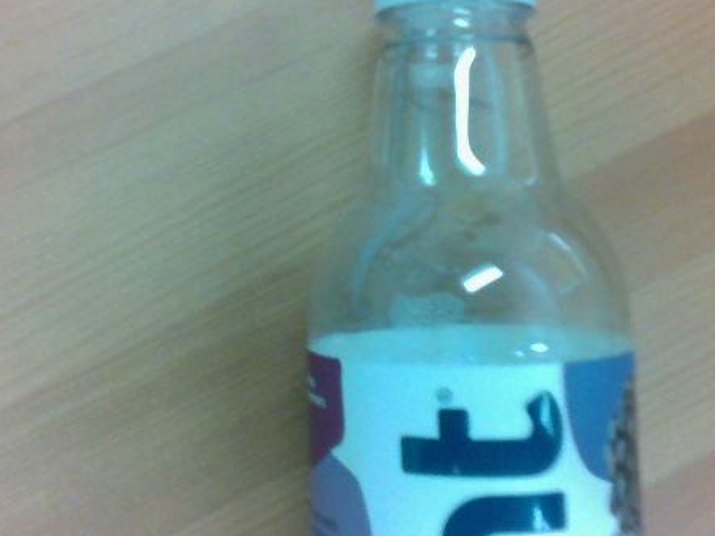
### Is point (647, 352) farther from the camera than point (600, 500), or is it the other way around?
Point (647, 352)

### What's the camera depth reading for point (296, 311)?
21.8cm

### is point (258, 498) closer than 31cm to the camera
Yes

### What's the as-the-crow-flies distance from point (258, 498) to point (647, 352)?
9.4cm

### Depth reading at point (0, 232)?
20.9cm

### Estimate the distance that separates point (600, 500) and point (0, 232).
13.3cm

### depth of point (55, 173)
21.1cm

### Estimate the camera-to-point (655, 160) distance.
22.5cm

